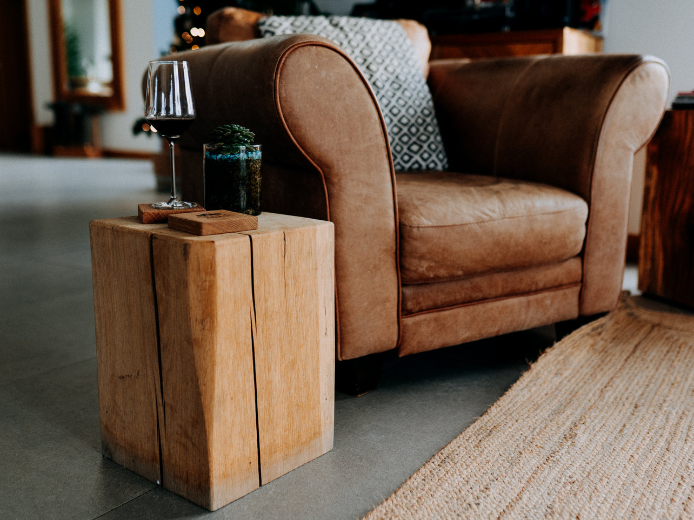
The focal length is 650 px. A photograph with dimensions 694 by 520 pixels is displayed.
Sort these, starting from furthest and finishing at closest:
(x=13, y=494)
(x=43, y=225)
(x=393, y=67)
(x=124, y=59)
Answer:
(x=124, y=59) > (x=43, y=225) > (x=393, y=67) > (x=13, y=494)

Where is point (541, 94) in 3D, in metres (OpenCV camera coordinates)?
(0.52, -0.44, 1.72)

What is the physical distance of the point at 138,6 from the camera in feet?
22.3

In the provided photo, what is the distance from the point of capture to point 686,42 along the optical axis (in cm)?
251

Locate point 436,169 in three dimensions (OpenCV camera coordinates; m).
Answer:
(0.26, -0.27, 1.90)

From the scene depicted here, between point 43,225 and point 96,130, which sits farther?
point 96,130

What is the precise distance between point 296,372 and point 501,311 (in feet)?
1.95

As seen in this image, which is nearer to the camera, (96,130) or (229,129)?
(229,129)

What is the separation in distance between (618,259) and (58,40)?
7806 mm

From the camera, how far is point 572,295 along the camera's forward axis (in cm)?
159

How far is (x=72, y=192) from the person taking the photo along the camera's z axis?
14.6ft

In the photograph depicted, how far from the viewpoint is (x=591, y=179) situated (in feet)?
5.17

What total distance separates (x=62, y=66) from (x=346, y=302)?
7752 millimetres

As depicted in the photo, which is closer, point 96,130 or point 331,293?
point 331,293

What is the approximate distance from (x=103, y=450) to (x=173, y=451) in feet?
0.68

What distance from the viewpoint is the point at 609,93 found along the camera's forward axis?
5.11ft

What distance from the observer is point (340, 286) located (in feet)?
4.11

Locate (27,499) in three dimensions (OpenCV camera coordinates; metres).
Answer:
(-0.49, 0.37, 1.00)

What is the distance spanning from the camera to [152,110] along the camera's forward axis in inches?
41.8

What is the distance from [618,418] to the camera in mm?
1266

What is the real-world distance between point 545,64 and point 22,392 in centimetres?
152

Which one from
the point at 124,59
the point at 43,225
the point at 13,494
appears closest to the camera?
the point at 13,494

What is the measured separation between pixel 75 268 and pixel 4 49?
7135mm
